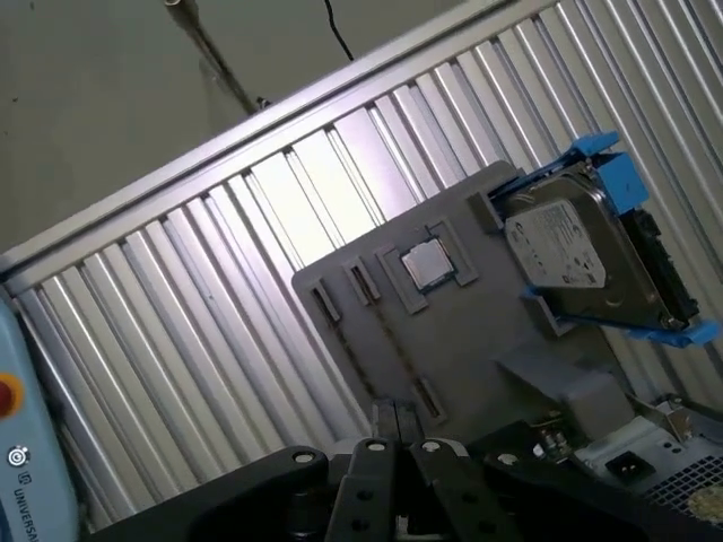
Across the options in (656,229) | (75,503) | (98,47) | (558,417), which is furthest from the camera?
(98,47)

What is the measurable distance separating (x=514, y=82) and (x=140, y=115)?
3.250 ft

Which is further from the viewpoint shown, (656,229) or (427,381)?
(427,381)

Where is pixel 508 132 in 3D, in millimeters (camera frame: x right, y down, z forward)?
(123, -121, 374)

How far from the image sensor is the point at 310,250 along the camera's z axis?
373mm

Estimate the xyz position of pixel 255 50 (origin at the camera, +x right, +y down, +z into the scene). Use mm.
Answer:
(-258, -548, 1074)

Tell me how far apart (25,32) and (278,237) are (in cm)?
115.1

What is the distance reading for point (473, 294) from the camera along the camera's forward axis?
36.8 centimetres

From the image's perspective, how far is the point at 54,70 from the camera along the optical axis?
106.3 centimetres

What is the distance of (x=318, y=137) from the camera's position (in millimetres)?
372

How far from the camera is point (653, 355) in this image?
0.381 m

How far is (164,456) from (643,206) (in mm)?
461

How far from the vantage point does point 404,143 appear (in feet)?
1.223

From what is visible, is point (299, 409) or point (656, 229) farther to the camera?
point (299, 409)

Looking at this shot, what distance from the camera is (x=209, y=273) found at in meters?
0.373

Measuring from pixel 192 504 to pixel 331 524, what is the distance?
0.029 metres

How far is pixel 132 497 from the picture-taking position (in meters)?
0.375

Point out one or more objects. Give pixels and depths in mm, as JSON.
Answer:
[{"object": "holder", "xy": [452, 340], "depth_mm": 368}, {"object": "small square processor chip", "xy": [428, 263], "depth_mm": 356}]
